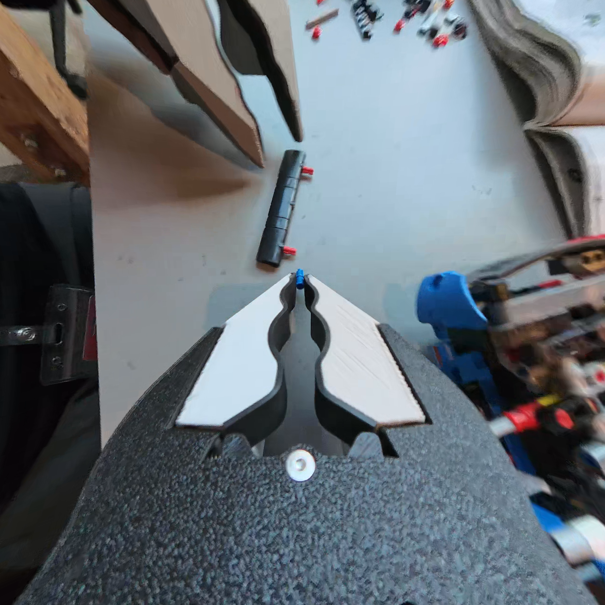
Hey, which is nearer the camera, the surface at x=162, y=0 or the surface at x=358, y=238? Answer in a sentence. Pretty sure it's the surface at x=162, y=0.
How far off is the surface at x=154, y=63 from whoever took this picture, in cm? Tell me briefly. Approximately 12.7 centimeters.
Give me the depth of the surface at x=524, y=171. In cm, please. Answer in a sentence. Its depth is about 20.9 centimeters.
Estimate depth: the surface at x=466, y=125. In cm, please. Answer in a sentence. I'd estimate 21.5 centimeters.
